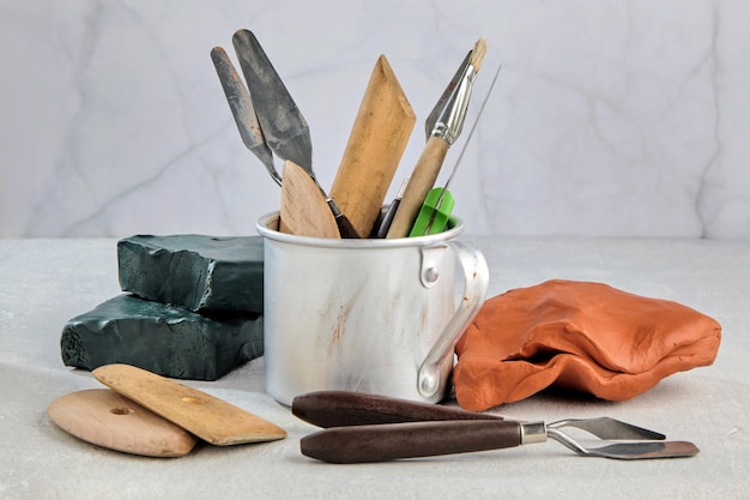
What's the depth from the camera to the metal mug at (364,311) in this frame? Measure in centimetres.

86.2cm

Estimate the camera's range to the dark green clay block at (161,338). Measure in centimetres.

92.2cm

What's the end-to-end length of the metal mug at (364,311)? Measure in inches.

4.4in

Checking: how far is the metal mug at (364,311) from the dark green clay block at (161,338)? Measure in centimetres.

12.7cm

